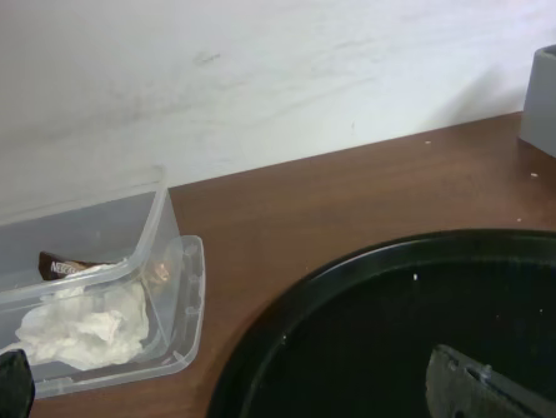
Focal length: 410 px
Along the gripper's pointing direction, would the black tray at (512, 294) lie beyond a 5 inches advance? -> yes
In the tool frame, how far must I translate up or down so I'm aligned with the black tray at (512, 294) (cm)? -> down by 10.7
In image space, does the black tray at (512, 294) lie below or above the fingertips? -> above
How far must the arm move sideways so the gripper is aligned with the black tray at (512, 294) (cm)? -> right by 21.1
